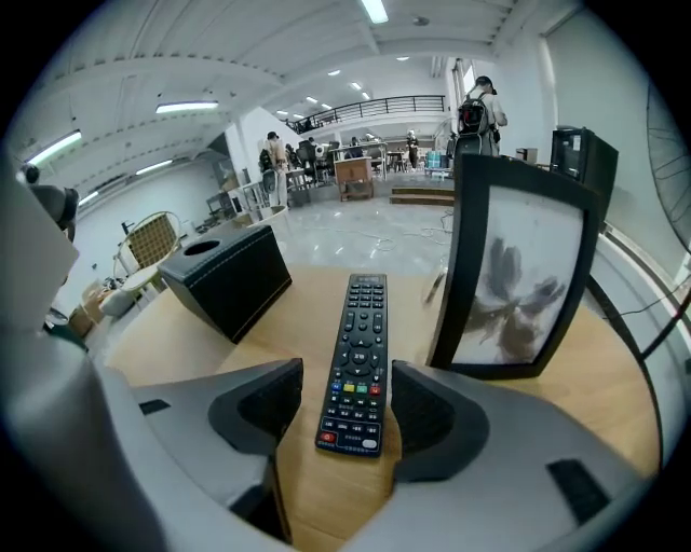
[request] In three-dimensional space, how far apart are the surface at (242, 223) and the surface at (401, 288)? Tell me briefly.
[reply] Roughly 131.5 centimetres in a straight line.
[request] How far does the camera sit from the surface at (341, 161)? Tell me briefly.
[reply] Somewhere near 258.0 centimetres.
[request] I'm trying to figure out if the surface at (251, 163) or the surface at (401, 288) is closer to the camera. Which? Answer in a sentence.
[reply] The surface at (401, 288) is closer to the camera.
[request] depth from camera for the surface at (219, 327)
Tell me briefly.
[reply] 13.9 centimetres, roughly.
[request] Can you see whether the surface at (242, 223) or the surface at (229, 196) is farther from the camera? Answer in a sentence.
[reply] The surface at (229, 196), it's more distant.
